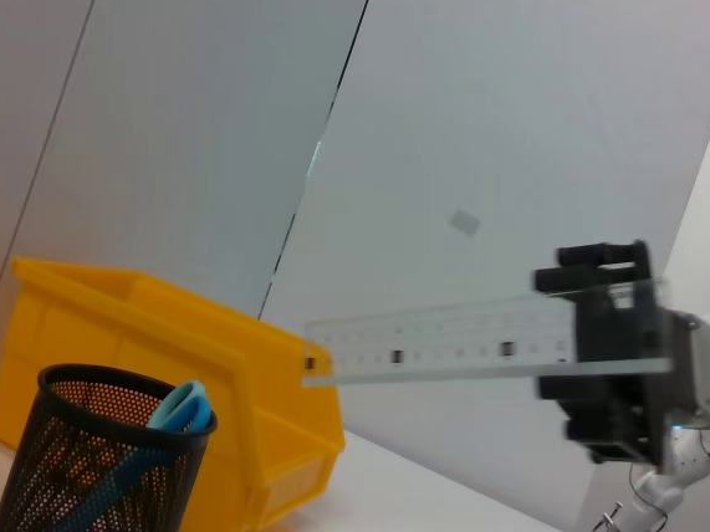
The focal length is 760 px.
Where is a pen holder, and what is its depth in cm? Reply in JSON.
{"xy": [91, 470], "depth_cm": 31.1}
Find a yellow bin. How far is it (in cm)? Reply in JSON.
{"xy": [276, 445], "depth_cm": 54.9}
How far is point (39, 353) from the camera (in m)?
0.491
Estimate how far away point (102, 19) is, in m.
0.553
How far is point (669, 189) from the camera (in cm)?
77.8
